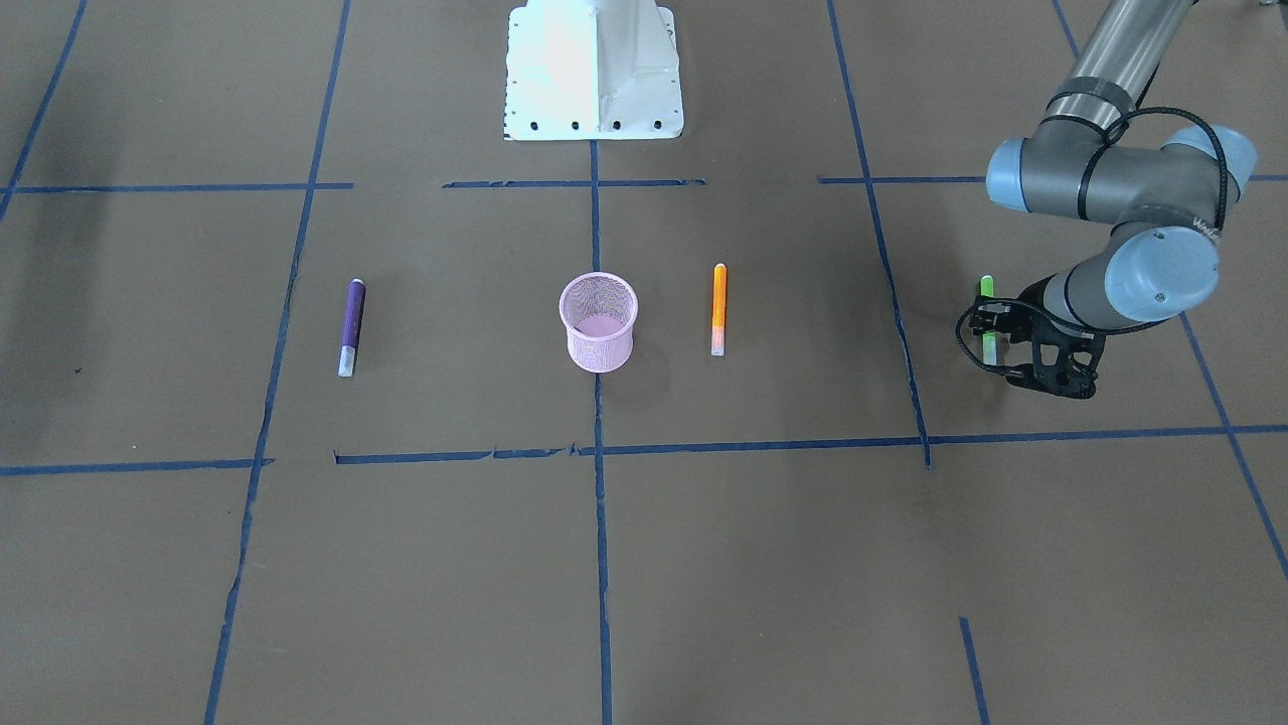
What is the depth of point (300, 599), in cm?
75.3
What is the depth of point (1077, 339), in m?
0.718
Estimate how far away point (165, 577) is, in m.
0.757
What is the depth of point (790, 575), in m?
0.784
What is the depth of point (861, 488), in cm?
82.8
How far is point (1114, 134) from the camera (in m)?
0.696
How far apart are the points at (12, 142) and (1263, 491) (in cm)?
171.4
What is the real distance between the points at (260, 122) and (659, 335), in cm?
67.4
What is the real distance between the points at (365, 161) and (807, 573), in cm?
81.4
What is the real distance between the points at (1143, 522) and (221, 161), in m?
1.290
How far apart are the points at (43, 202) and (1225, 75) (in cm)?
180.0
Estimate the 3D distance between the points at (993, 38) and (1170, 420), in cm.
67.4
